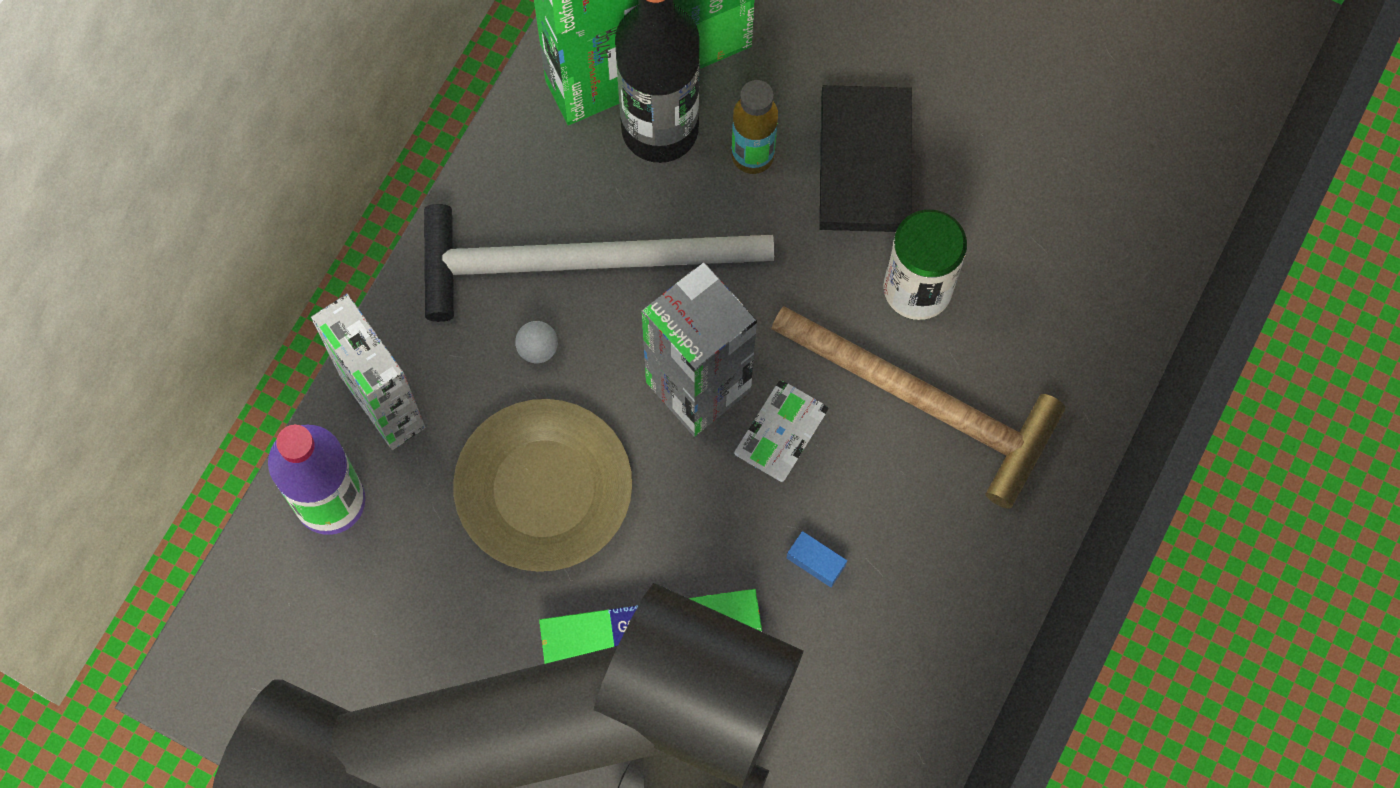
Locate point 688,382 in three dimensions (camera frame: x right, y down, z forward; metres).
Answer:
(-0.010, -0.010, 1.892)

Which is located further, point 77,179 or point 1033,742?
point 77,179

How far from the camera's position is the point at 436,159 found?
9.906 feet

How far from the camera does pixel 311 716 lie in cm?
145.1

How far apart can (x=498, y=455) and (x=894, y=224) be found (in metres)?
0.436

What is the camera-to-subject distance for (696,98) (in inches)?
80.04

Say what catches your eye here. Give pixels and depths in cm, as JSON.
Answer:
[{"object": "can", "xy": [924, 264], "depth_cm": 195.2}, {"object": "bottle", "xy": [316, 478], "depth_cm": 186.1}]

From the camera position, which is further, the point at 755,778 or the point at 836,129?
the point at 836,129

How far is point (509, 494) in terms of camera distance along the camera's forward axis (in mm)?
2007

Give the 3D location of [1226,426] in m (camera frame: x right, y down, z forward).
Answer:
(0.705, 0.043, 2.906)

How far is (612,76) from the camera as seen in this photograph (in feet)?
6.792

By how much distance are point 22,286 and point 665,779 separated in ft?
3.104

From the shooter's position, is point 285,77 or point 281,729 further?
point 285,77

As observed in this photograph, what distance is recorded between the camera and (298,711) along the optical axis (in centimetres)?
145.2

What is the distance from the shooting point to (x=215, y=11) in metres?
2.260

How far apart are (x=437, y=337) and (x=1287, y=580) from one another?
1.319m

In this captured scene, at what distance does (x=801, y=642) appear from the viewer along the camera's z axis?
1970 mm

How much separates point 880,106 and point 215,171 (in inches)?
31.54
